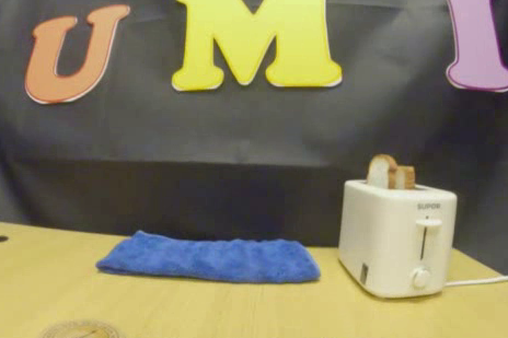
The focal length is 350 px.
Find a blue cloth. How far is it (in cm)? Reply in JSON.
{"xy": [151, 255], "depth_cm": 57.8}
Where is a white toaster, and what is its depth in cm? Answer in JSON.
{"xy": [400, 219], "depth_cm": 41.6}
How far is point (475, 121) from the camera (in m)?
0.548
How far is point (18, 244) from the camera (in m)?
0.634
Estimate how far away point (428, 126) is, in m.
0.585
